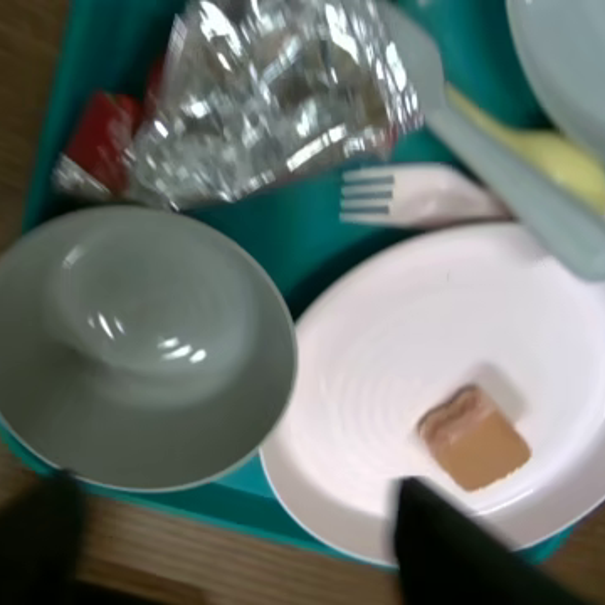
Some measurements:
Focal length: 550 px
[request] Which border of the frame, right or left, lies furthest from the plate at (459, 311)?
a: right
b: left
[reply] b: left
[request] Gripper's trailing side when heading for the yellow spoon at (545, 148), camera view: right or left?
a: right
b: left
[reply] b: left
